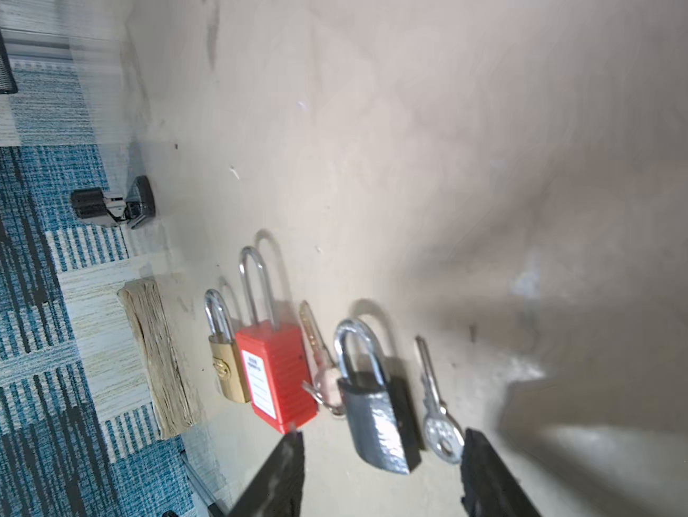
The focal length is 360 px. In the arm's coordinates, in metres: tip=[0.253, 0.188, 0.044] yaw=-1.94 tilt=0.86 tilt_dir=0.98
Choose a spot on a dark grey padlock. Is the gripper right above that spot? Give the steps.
Dark grey padlock: pixel (376, 400)
Spot straight below the gripper: (447, 404)
Error right in the picture: about -0.022 m
Error up in the picture: about -0.005 m
Picture right, in the arm's axes = (cos(yaw), sin(yaw)) = (cos(-1.94), sin(-1.94)) = (-0.361, -0.933)
Picture up, in the arm's axes = (-sin(yaw), cos(yaw)) = (0.933, -0.361)
Move = error right * picture right + error up * picture up = -0.022 * (-0.361, -0.933) + (-0.005) * (0.933, -0.361) = (0.003, 0.022) m
New position = tip + move = (0.253, 0.188) + (0.003, 0.022) = (0.256, 0.210) m
Distance to move = sqrt(0.003^2 + 0.022^2) = 0.022 m
Lined up (within 0.02 m)? 0.022 >= 0.02, so no
